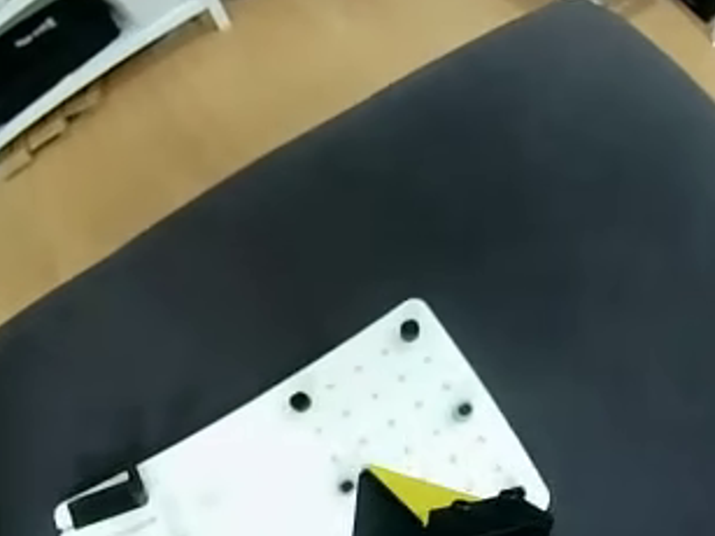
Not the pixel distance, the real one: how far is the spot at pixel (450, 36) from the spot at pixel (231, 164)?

0.87m.

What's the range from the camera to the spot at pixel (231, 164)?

1.41m.

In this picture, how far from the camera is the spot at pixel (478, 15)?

1.57m.

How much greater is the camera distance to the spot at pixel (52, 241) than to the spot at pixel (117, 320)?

1.04m.

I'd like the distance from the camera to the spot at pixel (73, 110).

1.63m.

